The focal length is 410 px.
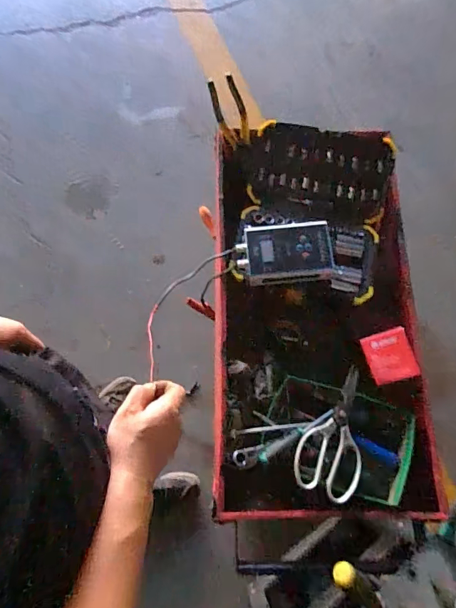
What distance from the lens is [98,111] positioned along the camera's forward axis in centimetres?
174.4

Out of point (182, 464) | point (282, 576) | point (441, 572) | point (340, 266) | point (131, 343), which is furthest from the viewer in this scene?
point (131, 343)

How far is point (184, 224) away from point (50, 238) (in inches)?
20.59

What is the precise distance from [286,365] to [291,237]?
0.734 feet

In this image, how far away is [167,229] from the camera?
1.617 m

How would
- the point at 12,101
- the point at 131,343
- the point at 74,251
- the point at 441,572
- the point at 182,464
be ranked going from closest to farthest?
the point at 441,572, the point at 182,464, the point at 131,343, the point at 74,251, the point at 12,101

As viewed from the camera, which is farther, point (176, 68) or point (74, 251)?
point (176, 68)

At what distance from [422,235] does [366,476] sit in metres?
1.329

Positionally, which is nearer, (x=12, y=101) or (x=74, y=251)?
(x=74, y=251)

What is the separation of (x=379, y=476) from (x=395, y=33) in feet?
6.479

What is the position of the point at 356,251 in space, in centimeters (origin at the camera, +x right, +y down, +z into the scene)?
(23.5, -9.7, 74.0)

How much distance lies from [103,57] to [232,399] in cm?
179.9

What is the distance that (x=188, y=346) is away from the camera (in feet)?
4.668

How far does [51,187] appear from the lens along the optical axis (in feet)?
5.386

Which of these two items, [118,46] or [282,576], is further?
[118,46]

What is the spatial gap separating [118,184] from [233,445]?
1.303 meters

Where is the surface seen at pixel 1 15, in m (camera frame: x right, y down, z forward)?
(-1.039, -1.321, 1.860)

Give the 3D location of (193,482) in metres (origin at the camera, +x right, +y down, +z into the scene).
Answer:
(-0.106, 0.544, 1.236)

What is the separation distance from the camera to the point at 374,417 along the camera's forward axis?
25.48 inches

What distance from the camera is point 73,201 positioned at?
163.0 centimetres

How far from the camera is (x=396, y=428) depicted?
634 millimetres

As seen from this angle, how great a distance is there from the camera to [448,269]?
61.08 inches

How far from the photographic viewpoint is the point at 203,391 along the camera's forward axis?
1393mm
